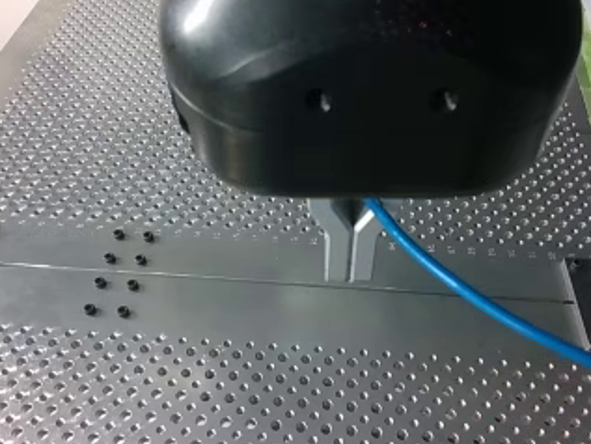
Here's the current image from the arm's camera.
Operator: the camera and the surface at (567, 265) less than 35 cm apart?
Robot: No
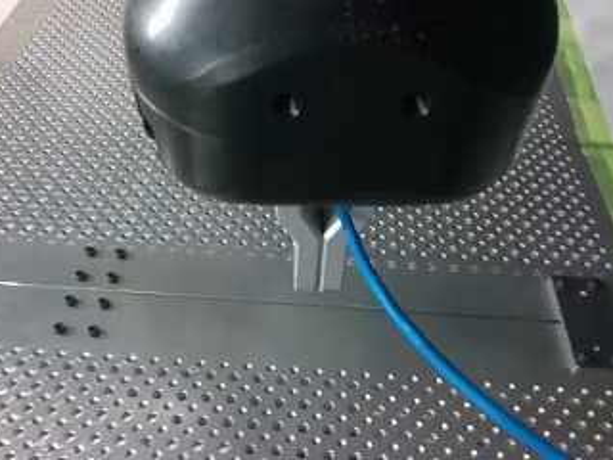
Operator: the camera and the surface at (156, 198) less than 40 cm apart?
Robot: No
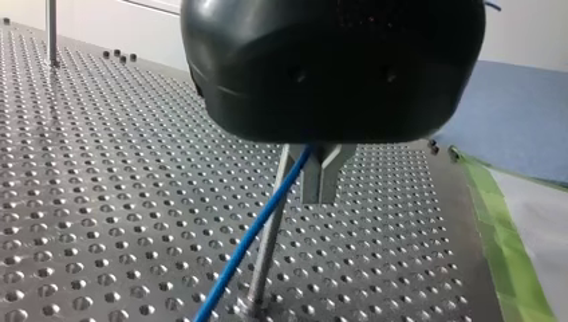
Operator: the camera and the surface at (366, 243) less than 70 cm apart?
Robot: Yes
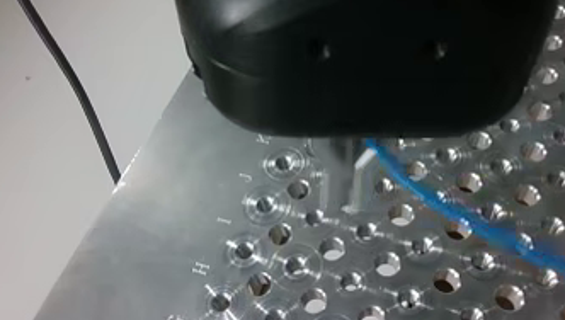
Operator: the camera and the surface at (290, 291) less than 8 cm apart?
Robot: No
